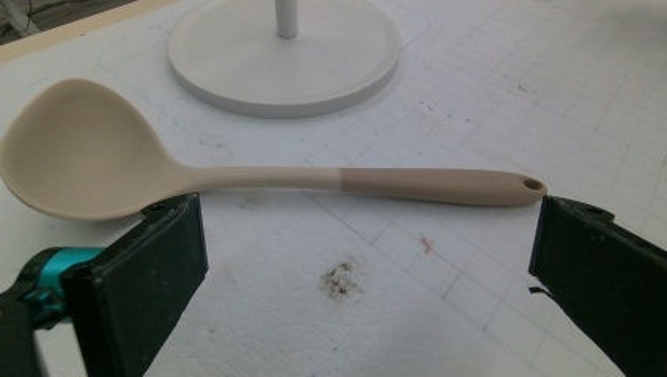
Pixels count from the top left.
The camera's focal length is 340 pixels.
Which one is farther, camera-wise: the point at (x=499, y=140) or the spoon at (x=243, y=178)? the point at (x=499, y=140)
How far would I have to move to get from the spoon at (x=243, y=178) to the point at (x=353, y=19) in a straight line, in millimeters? 222 mm
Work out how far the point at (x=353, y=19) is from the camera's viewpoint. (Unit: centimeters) 34 cm
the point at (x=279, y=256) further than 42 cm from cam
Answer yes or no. no
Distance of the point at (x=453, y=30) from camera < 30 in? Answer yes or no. yes
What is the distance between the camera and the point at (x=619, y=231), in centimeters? 7 cm
